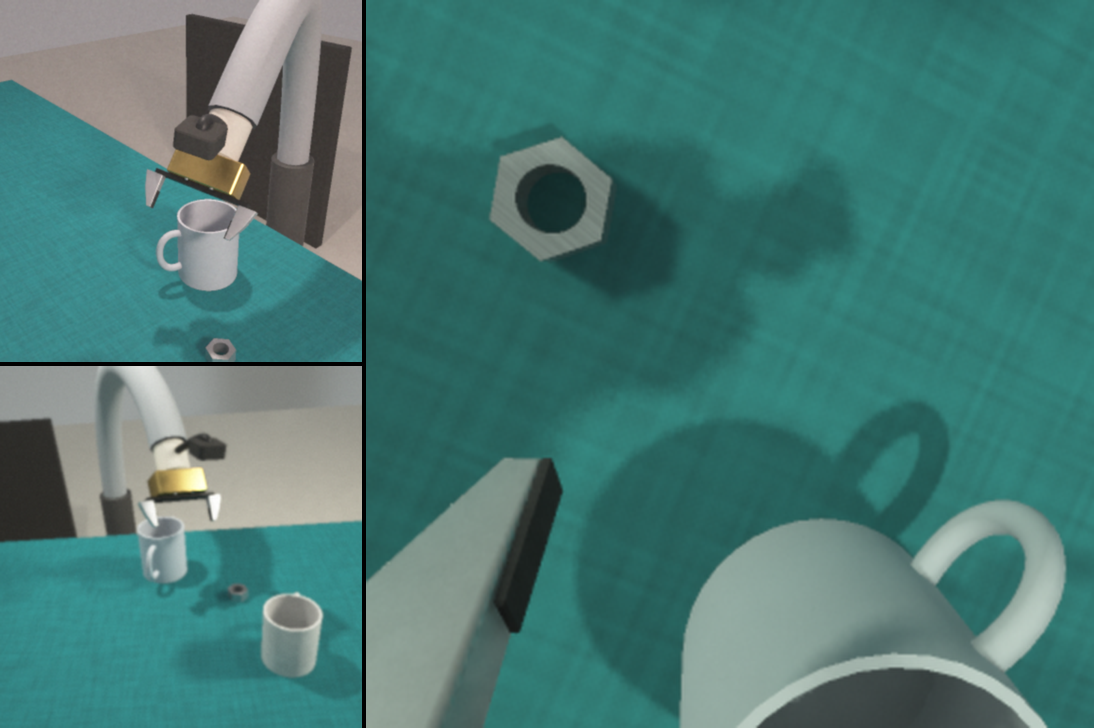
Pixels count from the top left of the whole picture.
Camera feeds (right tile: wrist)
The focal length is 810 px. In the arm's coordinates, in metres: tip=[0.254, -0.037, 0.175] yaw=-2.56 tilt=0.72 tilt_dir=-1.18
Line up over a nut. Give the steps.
Nut: pixel (527, 175)
Spot straight below the gripper: (784, 374)
Gap right in the image ≈ -0.079 m
Gap up in the image ≈ 0.062 m
Image right, in the arm's axes = (cos(yaw), sin(yaw)) = (cos(-2.56), sin(-2.56)) = (-0.836, -0.549)
Image up, in the arm's axes = (-sin(yaw), cos(yaw)) = (0.549, -0.836)
Move = gap right * image right + gap up * image up = -0.079 * (-0.836, -0.549) + 0.062 * (0.549, -0.836) = (0.100, -0.008) m
Target = tip + move = (0.254, -0.037) + (0.100, -0.008) = (0.354, -0.045) m
Distance to move = sqrt(0.100^2 + (-0.008)^2) = 0.100 m
Lined up before the move (within 0.02 m)? 0.100 >= 0.02, so no
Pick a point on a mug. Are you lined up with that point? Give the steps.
Mug: pixel (861, 618)
Spot straight below the gripper: (784, 374)
Gap right in the image ≈ 0.010 m
Gap up in the image ≈ -0.048 m
Image right, in the arm's axes = (cos(yaw), sin(yaw)) = (cos(-2.56), sin(-2.56)) = (-0.836, -0.549)
Image up, in the arm's axes = (-sin(yaw), cos(yaw)) = (0.549, -0.836)
Move = gap right * image right + gap up * image up = 0.010 * (-0.836, -0.549) + (-0.048) * (0.549, -0.836) = (-0.035, 0.035) m
Target = tip + move = (0.254, -0.037) + (-0.035, 0.035) = (0.219, -0.002) m
Distance to move = sqrt((-0.035)^2 + 0.035^2) = 0.049 m
Lined up (within 0.02 m)? 0.049 >= 0.02, so no
